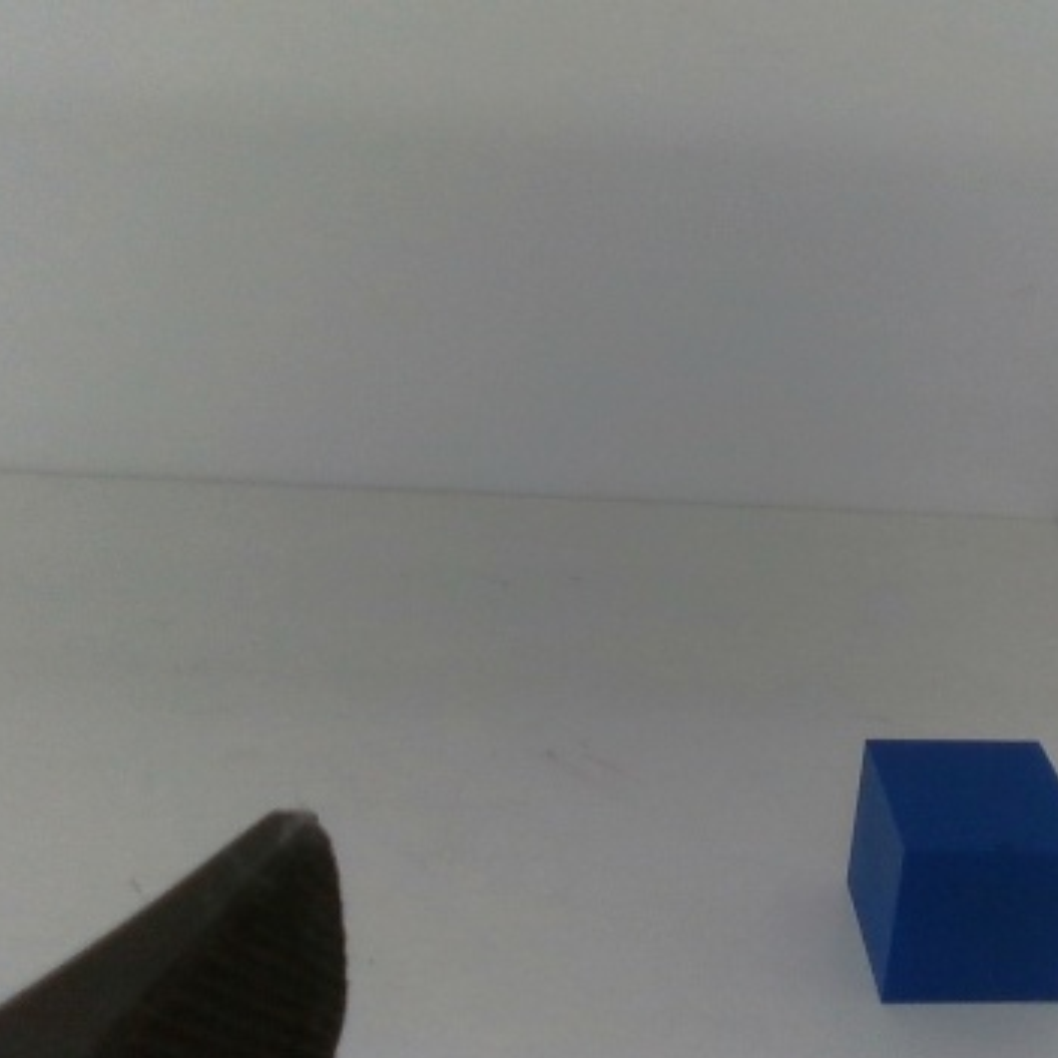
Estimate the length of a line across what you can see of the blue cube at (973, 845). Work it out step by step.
Physical size ≈ 6.8 cm
Endpoints: (973, 740), (973, 1002)
Size in the image = 1002 - 740 = 262 px
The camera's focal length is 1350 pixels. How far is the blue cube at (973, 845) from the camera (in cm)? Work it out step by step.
Distance from the camera = focal length × physical size / size in the image = 1350 × 6.8 / 262 = 35.0 cm
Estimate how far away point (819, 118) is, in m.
0.58
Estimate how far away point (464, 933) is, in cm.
37.2
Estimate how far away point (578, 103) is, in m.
0.58
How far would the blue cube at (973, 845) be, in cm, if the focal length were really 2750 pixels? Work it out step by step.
Distance from the camera = focal length × physical size / size in the image = 2750 × 6.8 / 262 = 71.4 cm
